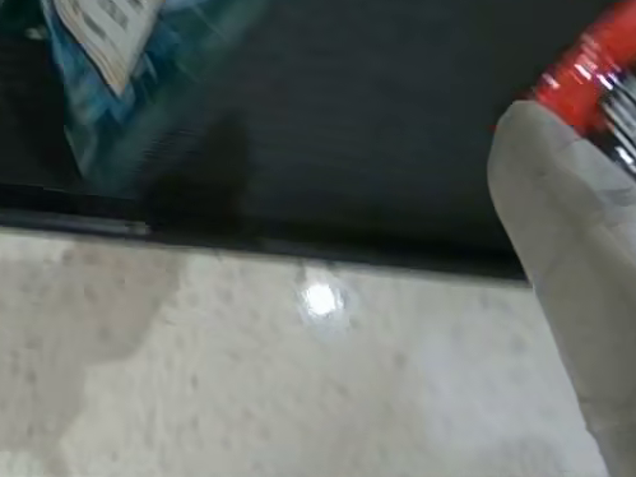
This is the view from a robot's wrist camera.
How far away does the spot at pixel x=533, y=149 sit from the point where this was shot? (in centimetres) Leave out the unit. 13.6
As seen in the photo, which lies farther from the camera: the spot at pixel x=476, y=393 or the spot at pixel x=379, y=41? spot at pixel x=476, y=393
Which of the spot at pixel x=228, y=70 and the spot at pixel x=483, y=89 is the camera farther from? spot at pixel x=483, y=89
is the spot at pixel x=279, y=132 closer than 47 centimetres to the camera Yes
How far does the camera sit from the spot at pixel x=4, y=365? (in centimetres) Leave out the unit. 19.5
